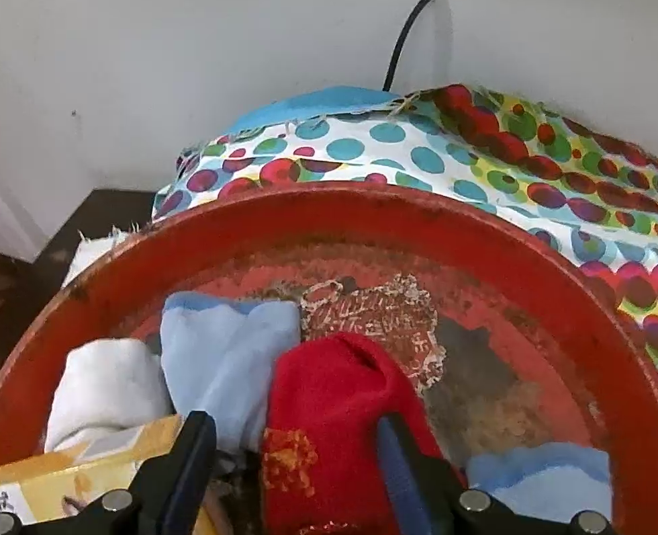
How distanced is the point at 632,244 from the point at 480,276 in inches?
4.64

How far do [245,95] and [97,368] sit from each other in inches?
12.83

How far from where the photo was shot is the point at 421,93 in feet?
0.88

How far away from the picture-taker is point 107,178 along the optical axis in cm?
57.6

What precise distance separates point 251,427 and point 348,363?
0.139 feet

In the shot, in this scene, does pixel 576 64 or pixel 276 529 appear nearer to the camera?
pixel 276 529

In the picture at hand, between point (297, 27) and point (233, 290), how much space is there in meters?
0.24

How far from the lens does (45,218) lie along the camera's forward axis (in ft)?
2.51

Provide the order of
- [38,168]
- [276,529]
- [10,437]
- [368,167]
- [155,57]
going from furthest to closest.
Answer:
1. [38,168]
2. [155,57]
3. [368,167]
4. [10,437]
5. [276,529]

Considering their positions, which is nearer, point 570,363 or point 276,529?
point 276,529

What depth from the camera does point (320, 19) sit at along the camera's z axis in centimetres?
30.5

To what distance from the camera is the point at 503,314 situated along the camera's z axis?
198mm

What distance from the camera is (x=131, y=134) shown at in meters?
0.48

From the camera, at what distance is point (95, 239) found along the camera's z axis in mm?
503

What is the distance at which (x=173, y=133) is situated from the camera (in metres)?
0.46

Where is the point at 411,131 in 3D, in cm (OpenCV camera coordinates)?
(5.8, -9.5, 27.1)

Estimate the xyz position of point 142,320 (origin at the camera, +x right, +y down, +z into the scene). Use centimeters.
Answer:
(-10.7, 2.9, 21.7)

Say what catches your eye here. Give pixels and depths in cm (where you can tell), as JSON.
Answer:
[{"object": "basin", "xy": [653, 385]}, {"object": "red sock", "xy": [334, 419], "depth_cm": 12.1}]
